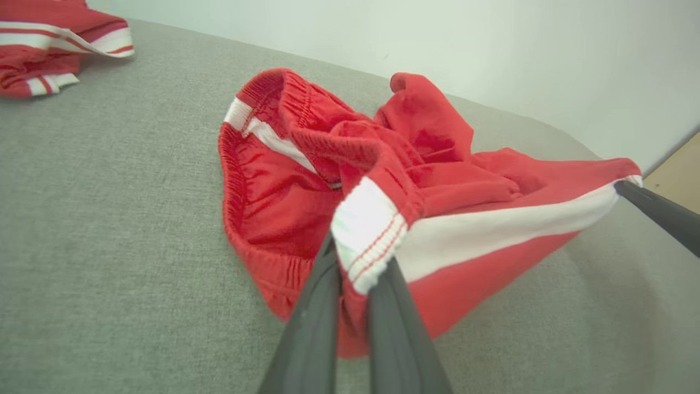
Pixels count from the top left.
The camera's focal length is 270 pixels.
Calculate the distance from the surface at (185, 126) to the surface at (489, 342).
A. 26.8 centimetres B. 127.1 centimetres C. 12.3 centimetres D. 58.4 centimetres
A.
Work out which of the surface at (185, 126) and the surface at (489, 342) is closer to the camera.
A. the surface at (185, 126) B. the surface at (489, 342)
B.
When you look at this photo, can you tell me which of the two, the surface at (436, 35) or the surface at (191, 331), is positioned farther away from the camera that took it?
A. the surface at (191, 331) B. the surface at (436, 35)
B.
hey which is further back, the surface at (249, 374) or the surface at (144, 210)
A. the surface at (249, 374) B. the surface at (144, 210)
B.
